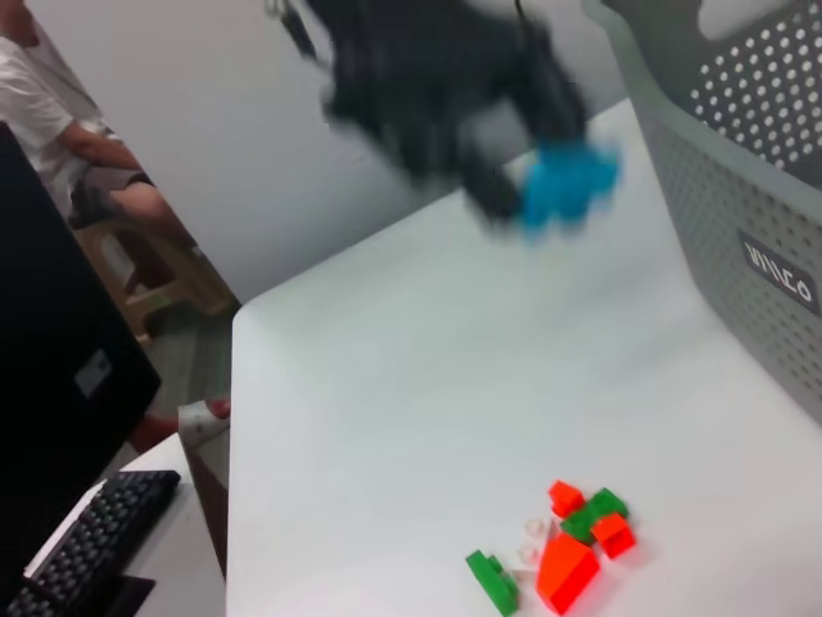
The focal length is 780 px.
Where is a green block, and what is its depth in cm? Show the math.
Location: (604, 504)
Edges: (571, 535), (620, 499)
Apparent span = √((620 - 571)² + (535 - 499)²) = 61 px
True span ≈ 3.0 cm
Depth = focal length · true span / apparent span = 780 · 3.0 / 61 = 38.4 cm
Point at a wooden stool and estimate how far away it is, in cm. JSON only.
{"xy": [189, 279], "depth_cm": 253.2}
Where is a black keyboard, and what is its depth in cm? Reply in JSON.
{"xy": [112, 526], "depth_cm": 89.1}
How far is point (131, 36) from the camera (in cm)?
68.6
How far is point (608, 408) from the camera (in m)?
0.452
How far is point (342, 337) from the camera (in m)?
0.643
